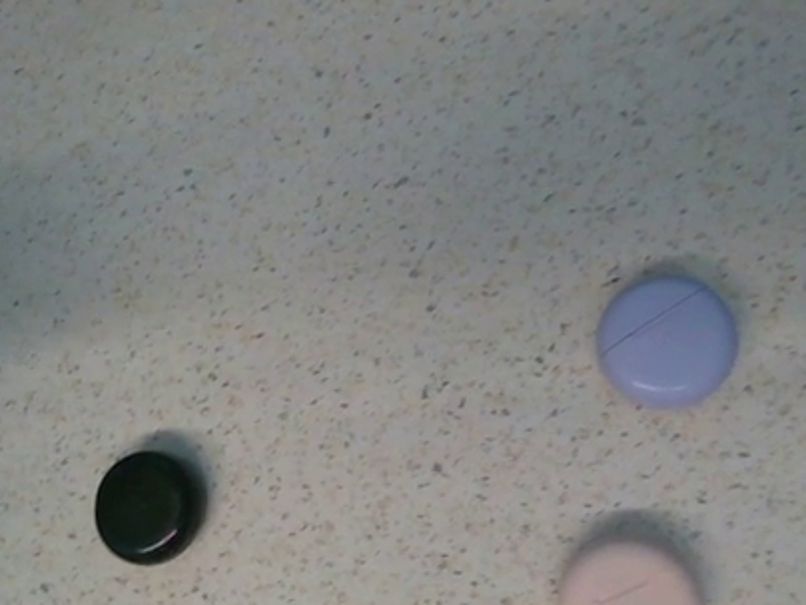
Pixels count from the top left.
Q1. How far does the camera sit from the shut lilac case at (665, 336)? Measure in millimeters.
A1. 279 millimeters from the camera.

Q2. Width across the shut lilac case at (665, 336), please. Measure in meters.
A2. Around 0.048 meters, I'd say.

